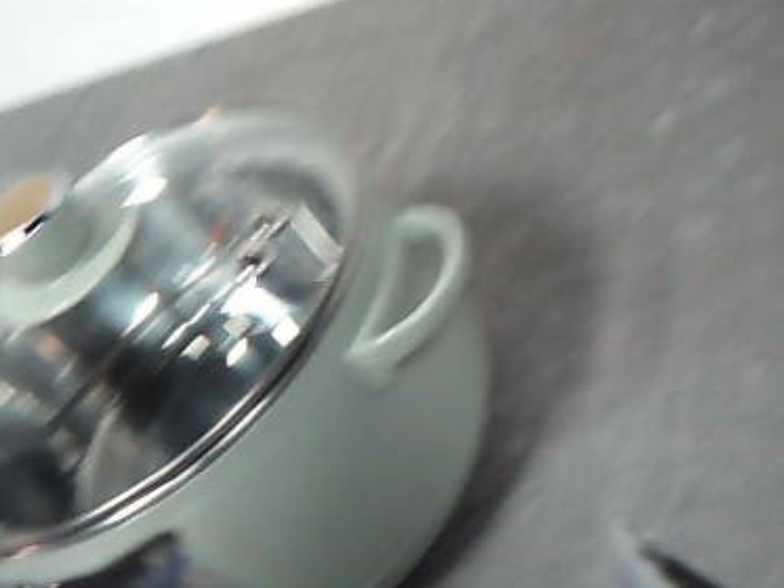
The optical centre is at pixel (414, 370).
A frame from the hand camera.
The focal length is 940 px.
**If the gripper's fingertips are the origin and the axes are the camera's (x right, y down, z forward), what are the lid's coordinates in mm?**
(-137, -62, 345)

